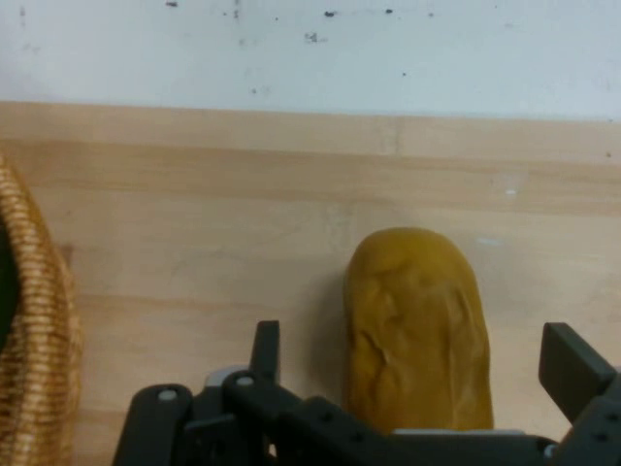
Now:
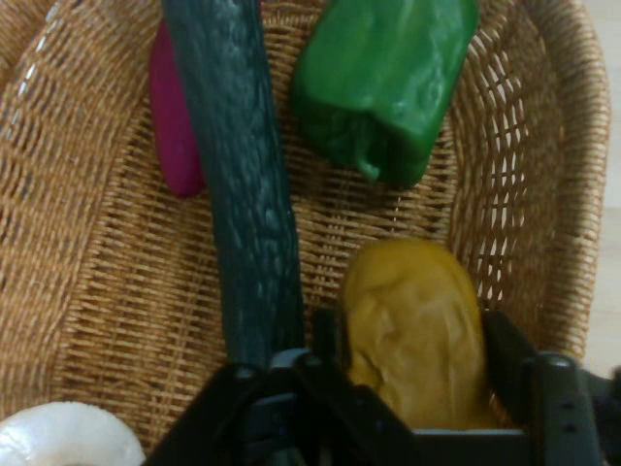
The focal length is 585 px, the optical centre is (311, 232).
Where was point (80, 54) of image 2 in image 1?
out of view
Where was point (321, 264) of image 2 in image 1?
out of view
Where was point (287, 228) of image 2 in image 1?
out of view
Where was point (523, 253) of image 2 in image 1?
out of view
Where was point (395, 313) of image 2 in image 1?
moved
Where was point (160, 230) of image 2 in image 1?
out of view
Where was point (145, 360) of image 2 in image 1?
out of view
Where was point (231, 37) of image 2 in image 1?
out of view
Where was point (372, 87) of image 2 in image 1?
out of view
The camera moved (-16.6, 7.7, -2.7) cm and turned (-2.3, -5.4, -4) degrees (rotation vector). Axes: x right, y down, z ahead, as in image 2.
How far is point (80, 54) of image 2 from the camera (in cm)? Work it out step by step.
In image 1: out of view, so can't triangulate
Estimated depth ≈ 29.8 cm
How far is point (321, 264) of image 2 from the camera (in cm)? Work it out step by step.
In image 1: out of view, so can't triangulate
Estimated depth ≈ 28.0 cm
